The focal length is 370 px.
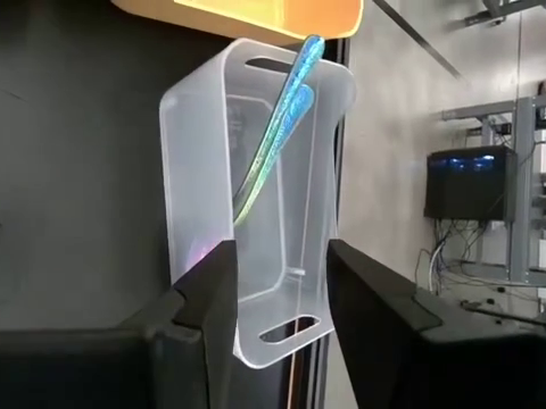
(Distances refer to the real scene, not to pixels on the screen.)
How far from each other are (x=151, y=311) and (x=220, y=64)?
16.8 cm

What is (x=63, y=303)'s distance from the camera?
0.712ft

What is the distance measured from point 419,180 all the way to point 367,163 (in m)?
0.66

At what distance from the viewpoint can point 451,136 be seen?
2.98 metres

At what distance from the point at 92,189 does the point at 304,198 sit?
181 mm

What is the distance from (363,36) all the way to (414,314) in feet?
7.41

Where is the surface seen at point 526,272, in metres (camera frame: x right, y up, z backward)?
(1.630, -0.438, -2.498)

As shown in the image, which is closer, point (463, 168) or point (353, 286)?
point (353, 286)

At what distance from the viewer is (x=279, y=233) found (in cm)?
35.4

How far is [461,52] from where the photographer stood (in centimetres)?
312.4

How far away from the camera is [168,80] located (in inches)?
10.56

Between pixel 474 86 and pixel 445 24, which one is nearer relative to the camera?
pixel 445 24

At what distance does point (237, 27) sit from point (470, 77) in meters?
3.59

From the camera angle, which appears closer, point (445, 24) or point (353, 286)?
point (353, 286)

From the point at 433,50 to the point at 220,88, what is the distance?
9.828ft

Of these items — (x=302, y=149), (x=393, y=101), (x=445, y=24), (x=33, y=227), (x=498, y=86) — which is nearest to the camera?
(x=33, y=227)

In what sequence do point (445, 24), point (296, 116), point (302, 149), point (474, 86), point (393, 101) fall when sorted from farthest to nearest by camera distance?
point (474, 86), point (445, 24), point (393, 101), point (302, 149), point (296, 116)

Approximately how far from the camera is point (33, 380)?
3.4cm

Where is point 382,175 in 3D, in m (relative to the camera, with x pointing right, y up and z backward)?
(0.639, 0.170, -2.226)

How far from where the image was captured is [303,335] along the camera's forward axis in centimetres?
26.6

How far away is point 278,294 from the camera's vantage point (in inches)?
13.23

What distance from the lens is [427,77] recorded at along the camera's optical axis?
2672 mm

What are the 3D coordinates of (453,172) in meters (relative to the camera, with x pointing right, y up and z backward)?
(1.207, 0.218, -2.575)
